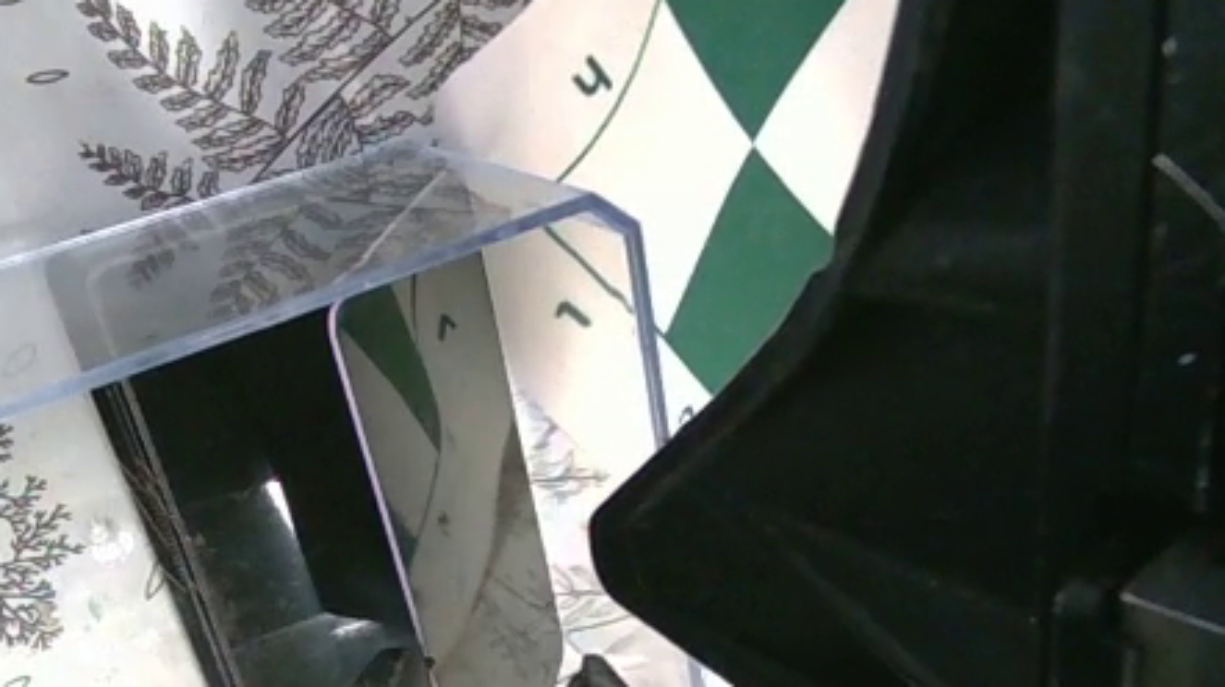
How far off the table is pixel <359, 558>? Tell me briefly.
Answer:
Pixel <359, 558> is 0.017m above the table.
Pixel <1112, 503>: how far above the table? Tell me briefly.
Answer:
Pixel <1112, 503> is 0.133m above the table.
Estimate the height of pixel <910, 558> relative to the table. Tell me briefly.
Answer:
Pixel <910, 558> is 0.102m above the table.
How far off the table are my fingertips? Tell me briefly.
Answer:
To bring its tips level with the table, the hand must descend 0.061m.
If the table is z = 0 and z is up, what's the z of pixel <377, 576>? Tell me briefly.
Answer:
Measured up from the table, pixel <377, 576> is at 0.018m.
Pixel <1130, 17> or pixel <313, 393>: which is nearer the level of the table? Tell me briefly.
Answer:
The one that's lower is pixel <313, 393>.
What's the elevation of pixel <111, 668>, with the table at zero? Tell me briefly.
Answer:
Pixel <111, 668> is 0.000m above the table.
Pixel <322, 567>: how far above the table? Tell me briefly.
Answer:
Pixel <322, 567> is 0.017m above the table.
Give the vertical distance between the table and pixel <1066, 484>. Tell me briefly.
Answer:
Measured up from the table, pixel <1066, 484> is at 0.131m.
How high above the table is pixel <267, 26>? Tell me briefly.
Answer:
Relative to the table, the height of pixel <267, 26> is 0.000m.
